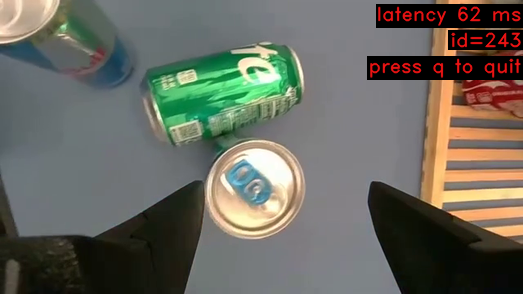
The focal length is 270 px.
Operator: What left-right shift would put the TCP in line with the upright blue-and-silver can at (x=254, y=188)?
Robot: Around 0.6 inches left.
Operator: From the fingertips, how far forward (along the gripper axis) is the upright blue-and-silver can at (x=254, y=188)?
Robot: Roughly 0.6 inches.
